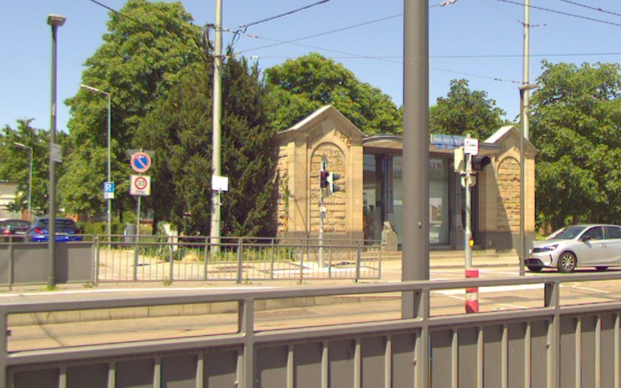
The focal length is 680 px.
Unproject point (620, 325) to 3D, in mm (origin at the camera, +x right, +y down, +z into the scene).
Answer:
(4311, 1764, 9273)

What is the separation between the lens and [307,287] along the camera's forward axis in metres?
12.4

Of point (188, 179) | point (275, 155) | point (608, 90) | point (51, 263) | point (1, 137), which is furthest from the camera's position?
point (1, 137)

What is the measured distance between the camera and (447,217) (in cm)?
2816

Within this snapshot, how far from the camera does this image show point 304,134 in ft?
80.0

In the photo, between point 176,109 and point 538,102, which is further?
point 538,102

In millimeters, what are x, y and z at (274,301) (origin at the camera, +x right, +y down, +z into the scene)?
(-616, 1773, 11688)

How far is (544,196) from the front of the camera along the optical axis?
31.9 meters

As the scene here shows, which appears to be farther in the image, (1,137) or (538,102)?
(1,137)

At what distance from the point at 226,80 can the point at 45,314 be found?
15.6 m

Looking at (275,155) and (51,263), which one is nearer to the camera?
(51,263)

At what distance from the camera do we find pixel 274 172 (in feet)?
82.7

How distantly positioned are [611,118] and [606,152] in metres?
3.59

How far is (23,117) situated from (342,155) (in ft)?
138

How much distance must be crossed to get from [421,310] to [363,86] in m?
37.2

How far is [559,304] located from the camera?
11574 mm

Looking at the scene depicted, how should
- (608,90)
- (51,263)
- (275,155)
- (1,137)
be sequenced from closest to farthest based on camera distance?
(51,263), (275,155), (608,90), (1,137)

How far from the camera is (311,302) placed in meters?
11.7

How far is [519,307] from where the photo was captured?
36.9 feet

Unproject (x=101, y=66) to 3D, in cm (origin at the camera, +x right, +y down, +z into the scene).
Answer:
(-1127, -661, 3752)

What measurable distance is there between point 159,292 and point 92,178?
2786 cm

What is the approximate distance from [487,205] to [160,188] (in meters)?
13.4

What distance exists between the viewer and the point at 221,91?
957 inches
